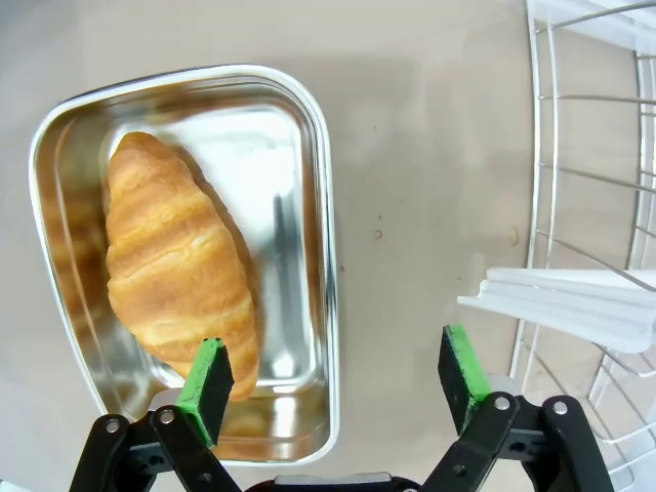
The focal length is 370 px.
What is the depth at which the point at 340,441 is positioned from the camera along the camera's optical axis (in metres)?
0.243

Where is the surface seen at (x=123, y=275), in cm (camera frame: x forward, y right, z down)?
(14.7, -9.0, 0.9)

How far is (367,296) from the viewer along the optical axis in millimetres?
203

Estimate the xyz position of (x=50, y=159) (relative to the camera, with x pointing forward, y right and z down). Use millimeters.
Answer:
(125, -119, -41)

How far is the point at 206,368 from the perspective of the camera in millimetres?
113

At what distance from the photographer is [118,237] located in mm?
147

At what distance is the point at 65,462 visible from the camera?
10.31 inches

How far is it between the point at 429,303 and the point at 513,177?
84 mm

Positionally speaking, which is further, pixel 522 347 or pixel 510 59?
pixel 522 347

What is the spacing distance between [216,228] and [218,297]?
0.101ft

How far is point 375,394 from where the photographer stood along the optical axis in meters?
0.228

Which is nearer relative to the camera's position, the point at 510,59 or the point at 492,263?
the point at 510,59

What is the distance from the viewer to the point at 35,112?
6.21 inches

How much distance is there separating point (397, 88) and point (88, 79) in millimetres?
163

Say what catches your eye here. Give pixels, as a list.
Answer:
- wire rack [589,185]

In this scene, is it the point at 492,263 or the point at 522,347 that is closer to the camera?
the point at 492,263

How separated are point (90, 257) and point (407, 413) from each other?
0.216 m

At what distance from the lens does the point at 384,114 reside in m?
0.170
